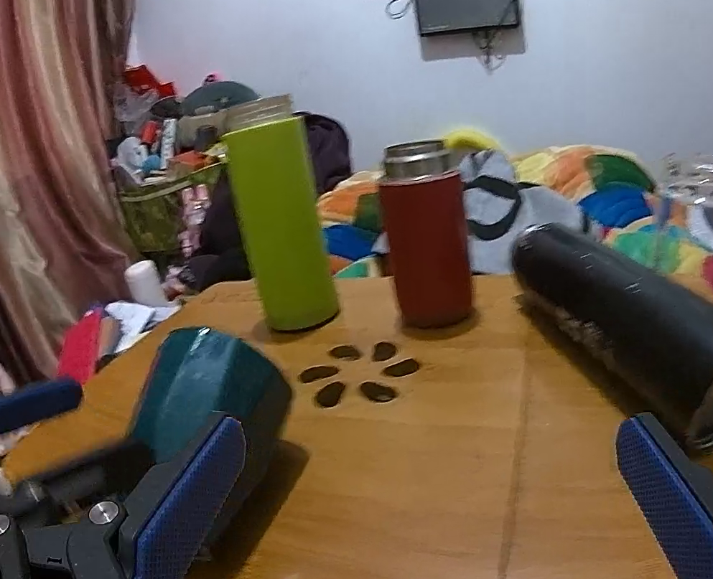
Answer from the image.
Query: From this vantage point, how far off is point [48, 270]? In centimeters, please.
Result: 156.5 centimeters
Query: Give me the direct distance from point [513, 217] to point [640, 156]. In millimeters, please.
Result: 1378 millimeters
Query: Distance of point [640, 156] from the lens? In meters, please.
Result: 1.492 meters
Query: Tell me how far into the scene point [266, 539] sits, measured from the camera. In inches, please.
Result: 6.8 inches
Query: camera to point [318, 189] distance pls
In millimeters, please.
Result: 1067 millimeters
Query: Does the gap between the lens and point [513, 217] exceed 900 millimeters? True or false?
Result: False
